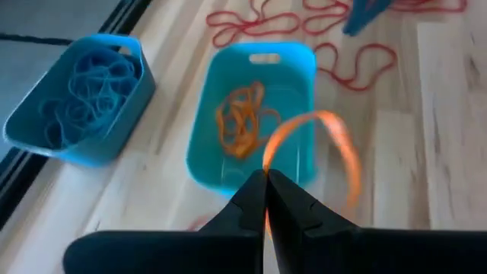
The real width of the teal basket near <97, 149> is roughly 0.149 m.
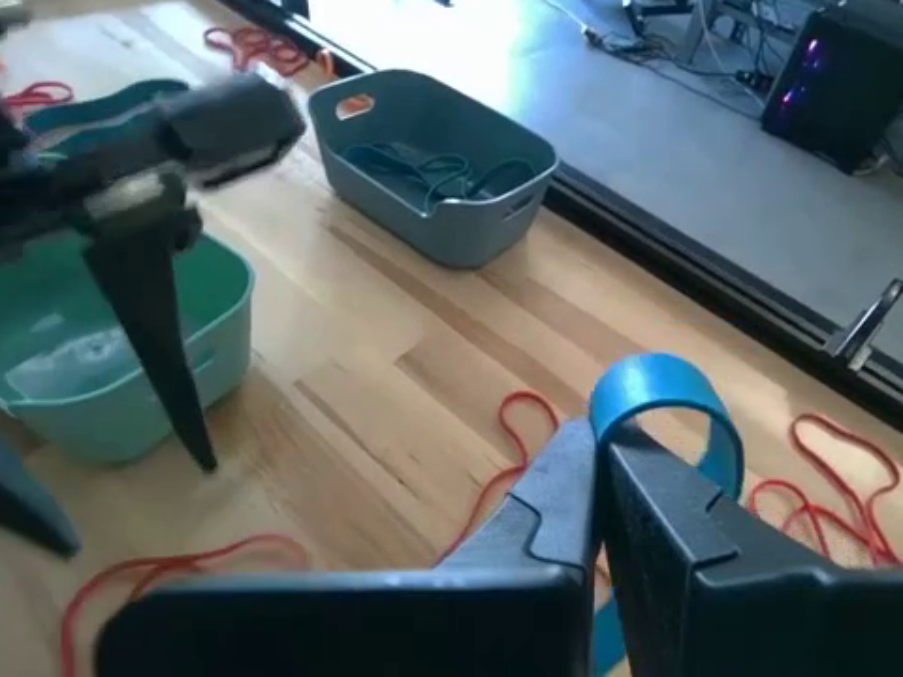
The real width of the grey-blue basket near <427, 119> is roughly 0.163 m.
